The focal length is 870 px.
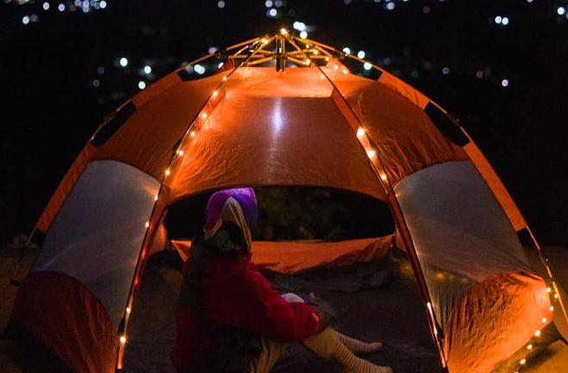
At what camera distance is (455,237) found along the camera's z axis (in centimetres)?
457

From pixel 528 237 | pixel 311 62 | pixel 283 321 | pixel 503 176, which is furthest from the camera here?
pixel 503 176

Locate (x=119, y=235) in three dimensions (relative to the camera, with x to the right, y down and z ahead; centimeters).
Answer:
(-85, 25, 450)

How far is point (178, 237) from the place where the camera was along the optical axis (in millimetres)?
6638

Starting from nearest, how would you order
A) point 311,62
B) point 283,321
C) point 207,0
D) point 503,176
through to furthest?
1. point 283,321
2. point 311,62
3. point 503,176
4. point 207,0

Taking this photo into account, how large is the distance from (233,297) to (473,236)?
144 centimetres

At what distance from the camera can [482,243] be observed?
4650mm

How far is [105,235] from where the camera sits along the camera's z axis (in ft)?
15.0

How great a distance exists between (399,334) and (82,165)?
2.09 m

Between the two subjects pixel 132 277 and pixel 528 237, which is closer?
pixel 132 277

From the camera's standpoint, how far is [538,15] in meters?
21.0

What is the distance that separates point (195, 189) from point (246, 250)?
569mm

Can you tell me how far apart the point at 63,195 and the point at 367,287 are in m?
1.97

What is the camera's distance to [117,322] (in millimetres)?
4129

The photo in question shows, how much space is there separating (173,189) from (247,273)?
0.71m

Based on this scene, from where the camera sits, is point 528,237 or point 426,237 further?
point 528,237

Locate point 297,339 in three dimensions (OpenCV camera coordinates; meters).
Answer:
(0.06, 0.72, 4.08)

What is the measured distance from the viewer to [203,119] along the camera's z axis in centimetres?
467

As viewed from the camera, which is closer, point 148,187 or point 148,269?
point 148,187

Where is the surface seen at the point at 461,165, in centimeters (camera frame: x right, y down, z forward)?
(99, -11, 485)

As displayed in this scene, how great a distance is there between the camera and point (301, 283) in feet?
18.2

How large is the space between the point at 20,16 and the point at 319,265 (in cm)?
1534

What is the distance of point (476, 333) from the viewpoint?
14.1 feet
